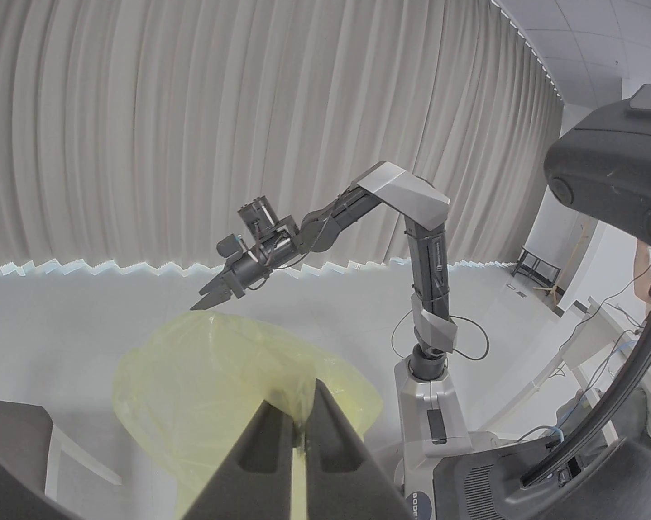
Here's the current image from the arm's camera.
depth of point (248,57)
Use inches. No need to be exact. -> The camera is 36 in from point (248,57).
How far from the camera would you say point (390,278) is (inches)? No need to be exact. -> That's 74 in.
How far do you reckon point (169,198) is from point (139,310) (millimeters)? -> Around 645 mm, point to point.
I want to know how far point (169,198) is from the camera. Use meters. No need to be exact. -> Roughly 1.12 m.
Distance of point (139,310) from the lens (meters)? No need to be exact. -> 0.94 m.
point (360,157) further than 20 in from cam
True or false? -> True.
